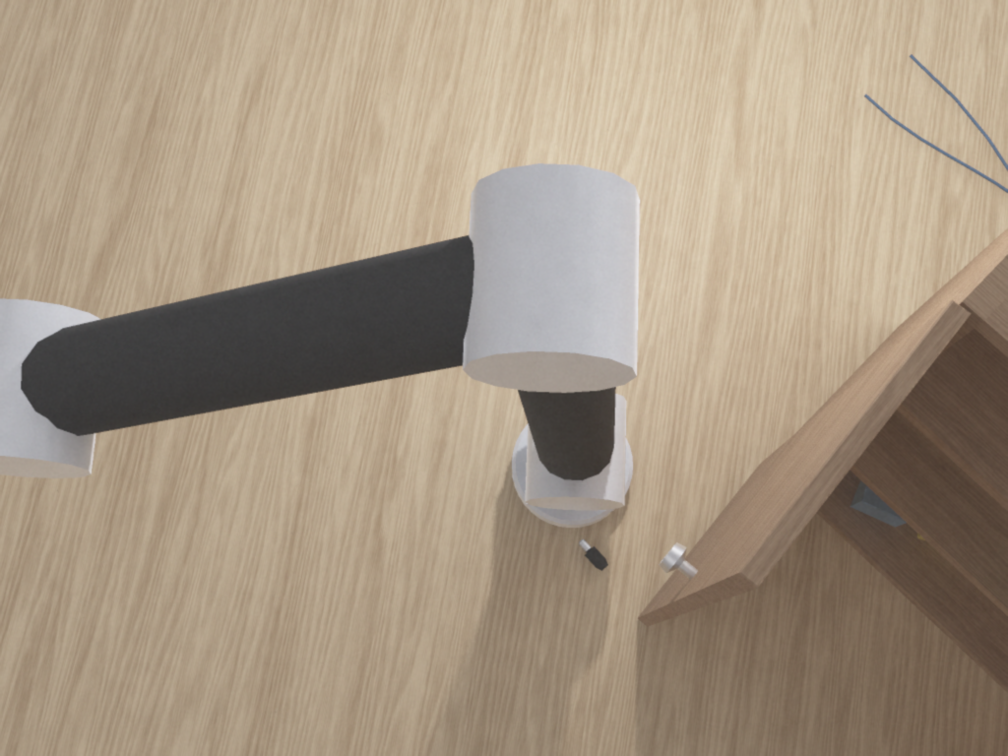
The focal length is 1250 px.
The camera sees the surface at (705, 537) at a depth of 1.285 m.
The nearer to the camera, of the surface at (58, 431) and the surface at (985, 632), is the surface at (58, 431).
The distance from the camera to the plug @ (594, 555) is 1.342 m.
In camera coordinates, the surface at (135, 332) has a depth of 0.808 m.
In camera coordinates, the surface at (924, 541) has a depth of 1.340 m.
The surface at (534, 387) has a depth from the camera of 0.754 m.
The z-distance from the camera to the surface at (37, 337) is 0.849 m.
